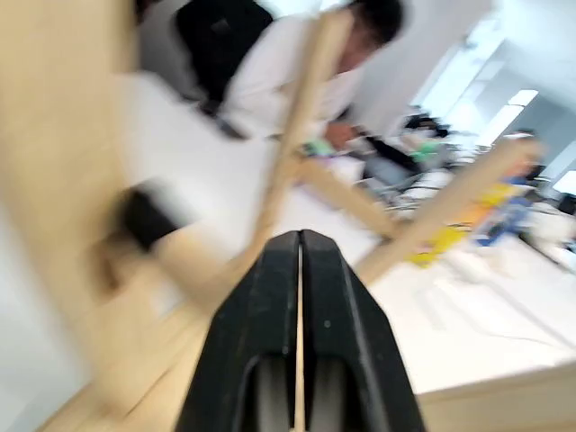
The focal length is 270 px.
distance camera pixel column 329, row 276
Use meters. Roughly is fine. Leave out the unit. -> 0.07
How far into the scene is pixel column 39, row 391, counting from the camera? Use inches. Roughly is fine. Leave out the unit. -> 7
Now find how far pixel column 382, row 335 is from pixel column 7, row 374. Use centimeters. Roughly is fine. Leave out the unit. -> 23
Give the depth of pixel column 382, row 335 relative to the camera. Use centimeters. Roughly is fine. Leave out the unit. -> 6
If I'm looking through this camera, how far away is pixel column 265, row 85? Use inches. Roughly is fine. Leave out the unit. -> 32
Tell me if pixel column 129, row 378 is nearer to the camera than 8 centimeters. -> nope
